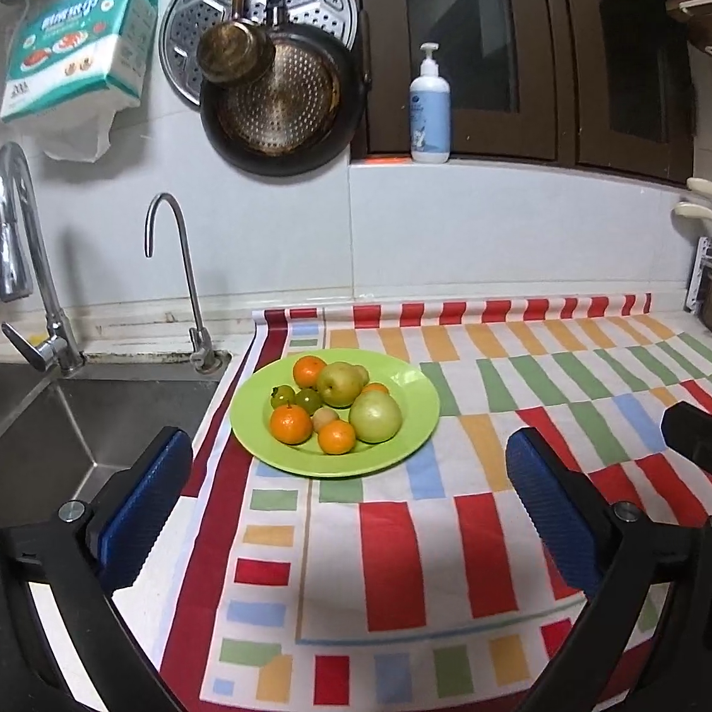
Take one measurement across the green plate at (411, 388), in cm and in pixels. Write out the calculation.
Actual span ~ 21.6 cm
Edges: (229, 417), (438, 409)
Apparent span = sqrt((438 - 229)**2 + (417 - 409)**2) = 209 px
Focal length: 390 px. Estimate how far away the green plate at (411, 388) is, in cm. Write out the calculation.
Depth = focal length * actual span / apparent span = 390 * 21.6 / 209 = 40.3 cm
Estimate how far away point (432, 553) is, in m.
0.25
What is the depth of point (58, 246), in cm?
55.6
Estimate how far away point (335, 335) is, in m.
0.59
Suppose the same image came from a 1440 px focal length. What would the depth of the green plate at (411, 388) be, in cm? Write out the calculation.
Depth = focal length * actual span / apparent span = 1440 * 21.6 / 209 = 148.8 cm
